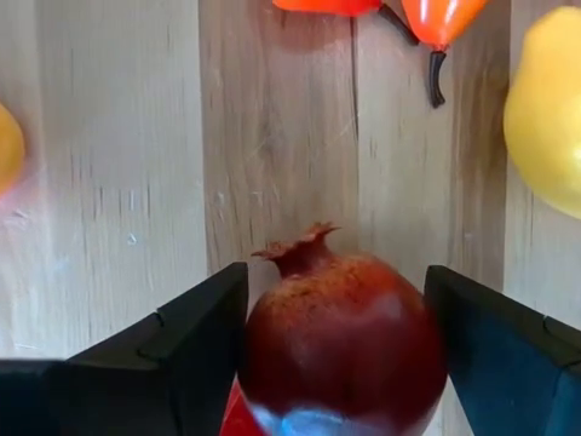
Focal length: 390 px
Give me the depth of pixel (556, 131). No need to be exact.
about 8 cm
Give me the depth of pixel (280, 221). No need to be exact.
about 11 cm
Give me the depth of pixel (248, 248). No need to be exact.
about 11 cm
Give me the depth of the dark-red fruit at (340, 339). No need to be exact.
about 7 cm
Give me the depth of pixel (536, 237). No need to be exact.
about 11 cm
